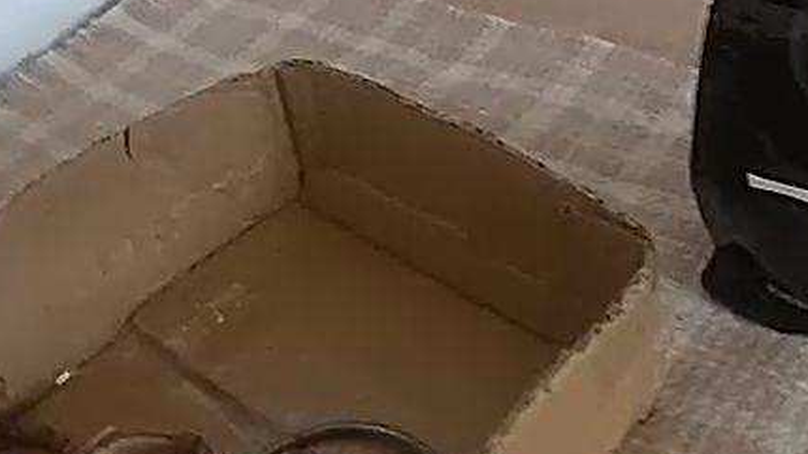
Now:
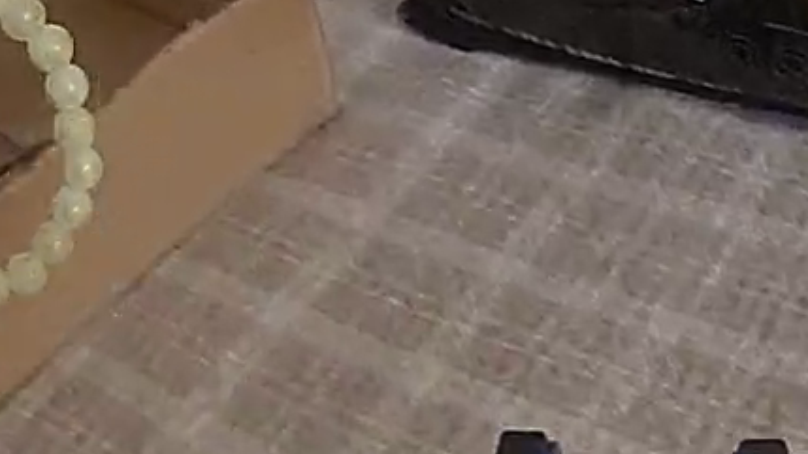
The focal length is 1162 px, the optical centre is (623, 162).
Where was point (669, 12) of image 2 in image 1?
out of view
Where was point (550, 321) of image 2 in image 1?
out of view
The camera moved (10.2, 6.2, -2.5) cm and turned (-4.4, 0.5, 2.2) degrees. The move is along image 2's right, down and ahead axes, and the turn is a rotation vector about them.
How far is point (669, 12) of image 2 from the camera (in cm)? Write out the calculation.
Match in image 1: out of view, so can't triangulate
Depth by eye ≈ 34.1 cm
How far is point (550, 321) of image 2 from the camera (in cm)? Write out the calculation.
Match in image 1: out of view, so can't triangulate
Depth by eye ≈ 29.4 cm
